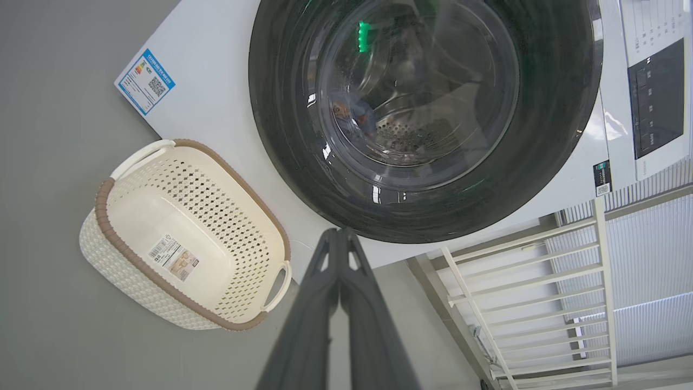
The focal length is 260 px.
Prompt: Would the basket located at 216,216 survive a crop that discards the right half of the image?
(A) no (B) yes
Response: B

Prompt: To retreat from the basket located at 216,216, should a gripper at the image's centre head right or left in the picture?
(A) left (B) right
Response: B

